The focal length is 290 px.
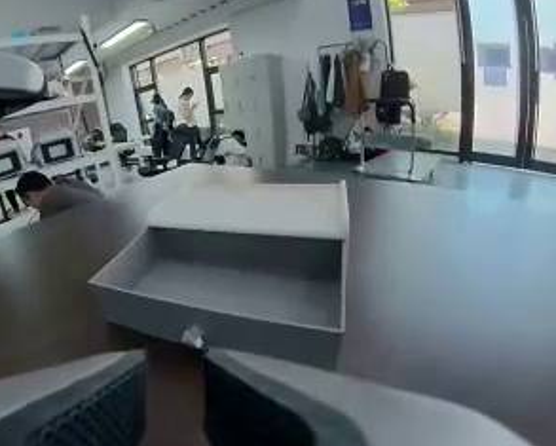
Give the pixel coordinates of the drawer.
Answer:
(230, 283)

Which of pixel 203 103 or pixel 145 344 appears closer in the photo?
pixel 145 344

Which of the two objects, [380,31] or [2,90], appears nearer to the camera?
[2,90]

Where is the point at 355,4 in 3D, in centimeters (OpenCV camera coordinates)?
(122.5, -278.5, 337.9)

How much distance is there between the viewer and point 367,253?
426mm

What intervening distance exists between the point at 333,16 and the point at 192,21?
254.5 centimetres

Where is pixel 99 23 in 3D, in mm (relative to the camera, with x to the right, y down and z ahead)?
(-2365, -2985, 3033)

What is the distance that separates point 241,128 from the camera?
4.570 meters

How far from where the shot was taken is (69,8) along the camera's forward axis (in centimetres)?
235.7

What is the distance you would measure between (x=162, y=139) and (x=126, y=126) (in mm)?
1574

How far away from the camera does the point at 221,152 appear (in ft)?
12.006

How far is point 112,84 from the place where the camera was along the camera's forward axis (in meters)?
5.340

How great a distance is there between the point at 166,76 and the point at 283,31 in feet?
9.337

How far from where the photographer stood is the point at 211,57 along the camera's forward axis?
4.901 meters

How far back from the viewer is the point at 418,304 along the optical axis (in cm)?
32.6

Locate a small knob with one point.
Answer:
[192, 340]

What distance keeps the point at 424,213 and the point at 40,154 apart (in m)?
2.094

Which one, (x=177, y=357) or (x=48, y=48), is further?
(x=48, y=48)

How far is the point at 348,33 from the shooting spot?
360.1 centimetres
